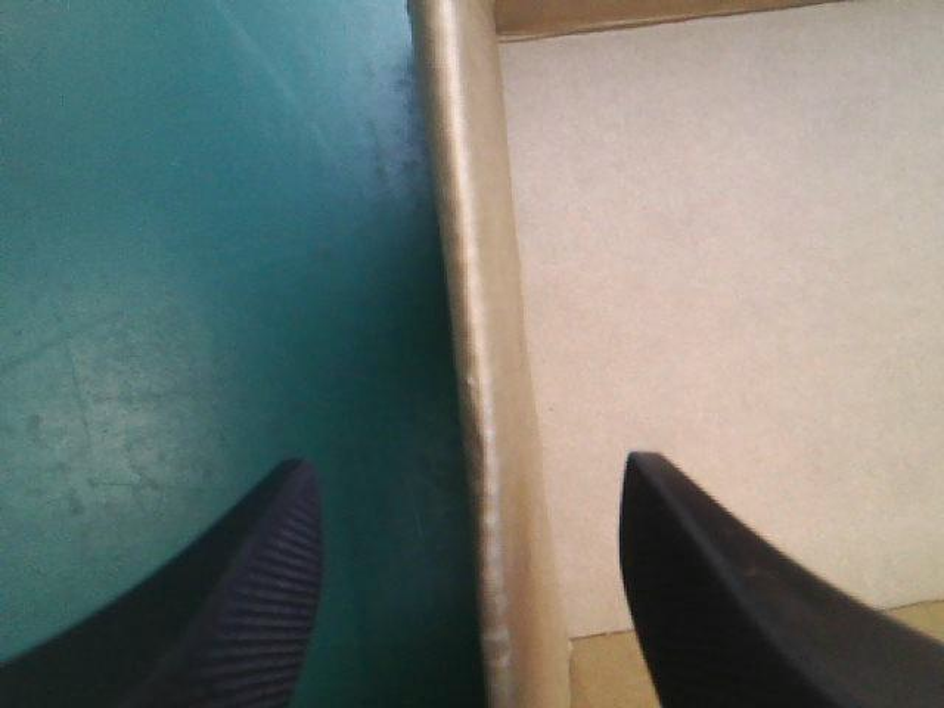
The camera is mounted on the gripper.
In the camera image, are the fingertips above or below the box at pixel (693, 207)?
Below

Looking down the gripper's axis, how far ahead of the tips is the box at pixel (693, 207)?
About 10.4 centimeters

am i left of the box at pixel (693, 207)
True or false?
True

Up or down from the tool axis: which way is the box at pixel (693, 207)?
Up

